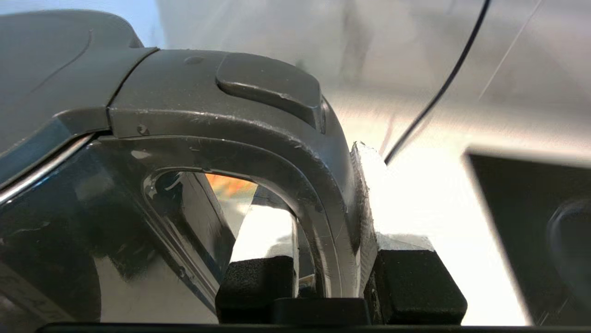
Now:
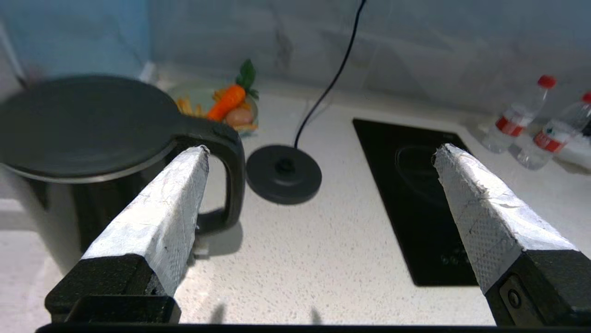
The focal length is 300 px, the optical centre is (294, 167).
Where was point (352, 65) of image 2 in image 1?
[471, 61]
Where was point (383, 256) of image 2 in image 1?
out of view
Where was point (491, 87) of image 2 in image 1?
out of view
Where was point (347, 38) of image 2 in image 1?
[467, 16]
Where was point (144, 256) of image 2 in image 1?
on the gripper
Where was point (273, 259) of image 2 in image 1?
out of view
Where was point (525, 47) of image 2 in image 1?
out of view
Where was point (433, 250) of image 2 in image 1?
out of view
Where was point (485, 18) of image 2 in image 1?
out of view
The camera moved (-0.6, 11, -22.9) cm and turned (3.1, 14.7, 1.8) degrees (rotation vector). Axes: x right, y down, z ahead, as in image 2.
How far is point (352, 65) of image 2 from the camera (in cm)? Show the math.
In image 1: (471, 61)
Lens distortion: small
With the camera's turn undone = (471, 61) rotated by (-3.1, -14.7, -1.8) degrees = (375, 85)
Shift in x = 375 - 352 = 23 px
Pixels from centre = 375 - 294 = 81 px
Depth = (focal length × move right - pixels from centre × move ahead) / shift = (300 × (-0.6) - 81 × (-22.9)) / 23 = (-180 - (-1854.9)) / 23 = 1674.9 / 23 = 72.8 cm
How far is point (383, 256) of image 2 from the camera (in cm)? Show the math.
In image 1: out of view, so can't triangulate
Depth ≈ 46.4 cm
